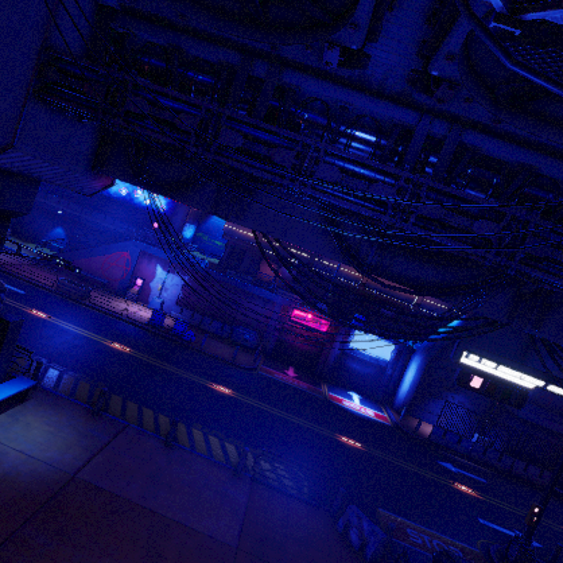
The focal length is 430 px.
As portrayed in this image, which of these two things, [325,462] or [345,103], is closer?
[345,103]

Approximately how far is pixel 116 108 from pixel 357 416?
23.7 meters

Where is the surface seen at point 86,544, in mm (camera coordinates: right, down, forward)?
(-4583, 6165, 9730)

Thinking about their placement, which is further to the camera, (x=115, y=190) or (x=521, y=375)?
(x=115, y=190)

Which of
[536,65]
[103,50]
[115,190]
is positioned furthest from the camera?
[115,190]

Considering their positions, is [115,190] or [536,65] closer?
[536,65]

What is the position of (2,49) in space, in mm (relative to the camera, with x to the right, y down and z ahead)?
(-6670, -5518, 9857)

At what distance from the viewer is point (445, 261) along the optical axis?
519 inches

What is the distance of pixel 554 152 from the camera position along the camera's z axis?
37.2ft

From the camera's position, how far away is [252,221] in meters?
14.3

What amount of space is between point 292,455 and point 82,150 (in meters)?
14.8

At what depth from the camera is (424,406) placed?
32.6 m

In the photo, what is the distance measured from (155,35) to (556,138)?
1014 centimetres

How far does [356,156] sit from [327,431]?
1729cm

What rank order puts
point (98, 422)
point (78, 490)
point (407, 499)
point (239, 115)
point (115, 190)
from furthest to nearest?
point (115, 190) > point (407, 499) > point (98, 422) > point (78, 490) > point (239, 115)

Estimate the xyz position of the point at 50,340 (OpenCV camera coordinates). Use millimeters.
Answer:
(-11667, 2951, 20867)

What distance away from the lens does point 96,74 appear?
35.3 feet

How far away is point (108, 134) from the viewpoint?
13.9 metres

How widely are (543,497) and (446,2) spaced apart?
17829 millimetres

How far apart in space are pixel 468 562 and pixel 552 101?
13.5 meters

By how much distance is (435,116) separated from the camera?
11.6 metres

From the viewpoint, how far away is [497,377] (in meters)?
16.8

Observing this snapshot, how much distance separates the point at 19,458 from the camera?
1157 cm
